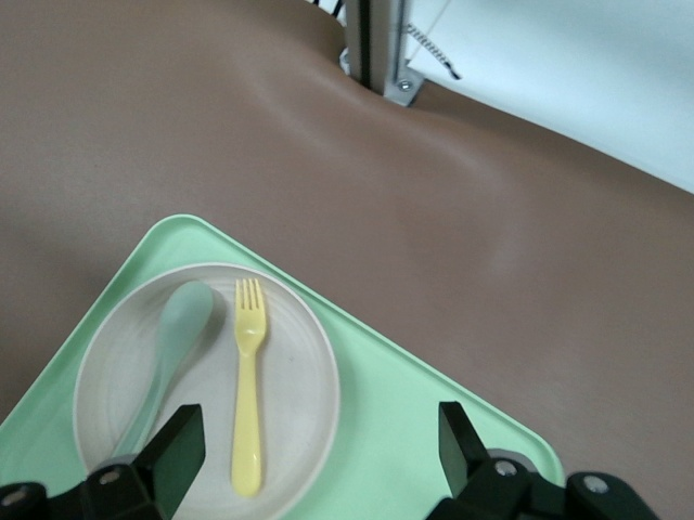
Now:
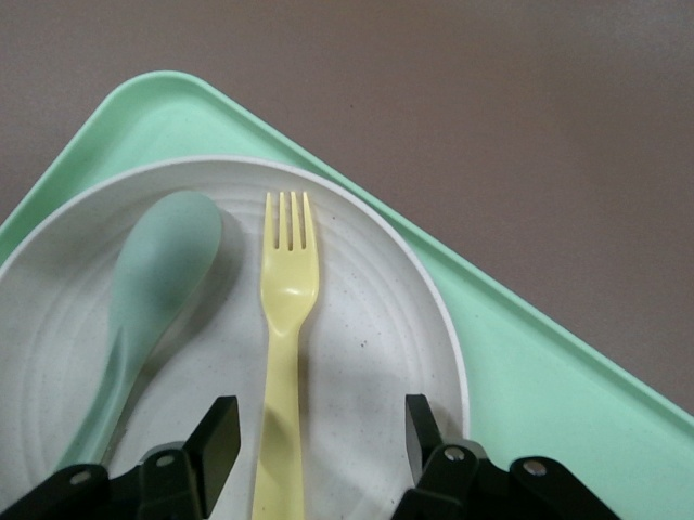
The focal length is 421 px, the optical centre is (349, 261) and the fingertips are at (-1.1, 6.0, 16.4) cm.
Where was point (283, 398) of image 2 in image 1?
[247, 388]
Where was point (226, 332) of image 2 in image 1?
[217, 354]
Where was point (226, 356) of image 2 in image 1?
[217, 368]
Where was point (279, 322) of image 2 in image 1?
[244, 348]
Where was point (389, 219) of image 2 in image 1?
[302, 290]
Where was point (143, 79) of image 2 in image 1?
[169, 220]
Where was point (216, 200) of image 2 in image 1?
[210, 284]
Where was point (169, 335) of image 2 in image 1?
[187, 358]
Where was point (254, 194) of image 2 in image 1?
[230, 280]
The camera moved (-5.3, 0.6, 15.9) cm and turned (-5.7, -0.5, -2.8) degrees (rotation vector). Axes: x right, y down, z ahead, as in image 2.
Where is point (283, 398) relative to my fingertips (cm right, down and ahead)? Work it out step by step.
Match in image 1: (247, 388)
Lens distortion: small
With the camera's turn undone = (247, 388) rotated by (5.7, 0.5, 2.8) degrees = (248, 338)
Parallax in y = 338 − 398 = -60 px
Pixels from centre = 338 − 261 = 77 px
Depth = (focal length × move down − pixels from centre × move ahead) / parallax = (421 × 0.6 − 77 × 15.9) / (-60) = (252.6 − 1224.3) / (-60) = -971.7 / (-60) = 16.2 cm
Right of the camera = (x − centre x) × depth / focal length = (283 − 349) × 16.2 / 421 = -2.5 cm
Down from the camera = (y − centre y) × depth / focal length = (398 − 261) × 16.2 / 421 = 5.3 cm
Offset = (right, down, depth) − fingertips = (-2.5, 5.3, 16.2) − (-1.1, 6.0, 16.4) = (-1.4, -0.7, -0.2) cm
If I closed now, would that point be between the fingertips? yes
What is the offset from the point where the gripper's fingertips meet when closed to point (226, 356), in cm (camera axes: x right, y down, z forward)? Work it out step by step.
Match in image 1: (217, 368)
Lens distortion: small
With the camera's turn undone = (217, 368) rotated by (5.7, 0.5, 2.8) degrees = (220, 318)
Parallax in y = 318 − 356 = -38 px
Pixels from centre = 318 − 261 = 57 px
Depth = (focal length × move down − pixels from centre × move ahead) / parallax = (421 × 0.6 − 57 × 15.9) / (-38) = (252.6 − 906.3) / (-38) = -653.7 / (-38) = 17.2 cm
Right of the camera = (x − centre x) × depth / focal length = (226 − 349) × 17.2 / 421 = -5.0 cm
Down from the camera = (y − centre y) × depth / focal length = (356 − 261) × 17.2 / 421 = 3.9 cm
Offset = (right, down, depth) − fingertips = (-5.0, 3.9, 17.2) − (-1.1, 6.0, 16.4) = (-3.9, -2.1, 0.8) cm
If I closed now, would that point be between the fingertips? no
